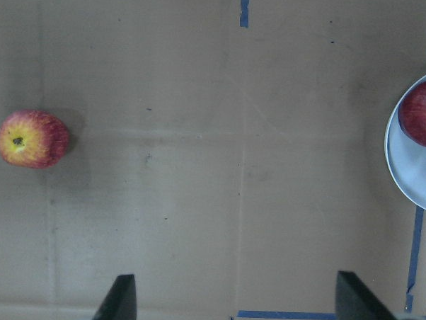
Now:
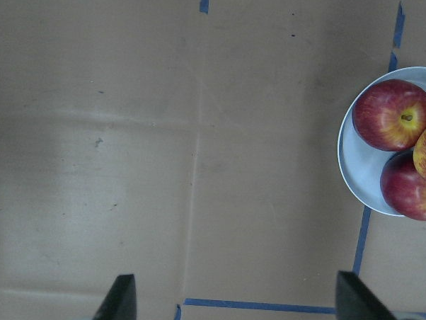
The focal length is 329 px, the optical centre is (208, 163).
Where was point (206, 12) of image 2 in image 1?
[246, 26]
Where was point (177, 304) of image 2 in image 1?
[230, 317]
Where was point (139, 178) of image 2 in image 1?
[188, 190]
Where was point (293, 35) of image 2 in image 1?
[332, 42]
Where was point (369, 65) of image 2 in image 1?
[410, 65]
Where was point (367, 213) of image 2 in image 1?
[420, 214]
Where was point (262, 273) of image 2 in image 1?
[316, 281]
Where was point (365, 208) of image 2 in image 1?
[417, 208]
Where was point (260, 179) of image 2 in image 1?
[307, 185]
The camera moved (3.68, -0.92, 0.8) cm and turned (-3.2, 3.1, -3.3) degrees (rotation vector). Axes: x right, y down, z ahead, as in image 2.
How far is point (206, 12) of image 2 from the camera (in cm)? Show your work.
In image 1: (246, 26)
Lens distortion: small
With the camera's turn undone = (246, 26) rotated by (3.2, -3.1, 3.3) degrees = (237, 7)
Disparity in x = 237 - 206 = 31 px
Pixels from centre = 237 - 208 = 29 px
Depth = (focal length × move right - pixels from centre × move ahead) / disparity = (329 × 3.68 - 29 × 0.8) / 31 = (1210.72 - 23.2) / 31 = 1187.52 / 31 = 38.3 cm
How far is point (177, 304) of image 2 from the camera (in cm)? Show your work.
In image 1: (230, 317)
Lens distortion: small
With the camera's turn undone = (230, 317) rotated by (3.2, -3.1, 3.3) degrees = (204, 295)
Disparity in x = 204 - 177 = 27 px
Pixels from centre = 204 - 208 = -4 px
Depth = (focal length × move right - pixels from centre × move ahead) / disparity = (329 × 3.68 - (-4) × 0.8) / 27 = (1210.72 - (-3.2)) / 27 = 1213.92 / 27 = 45.0 cm
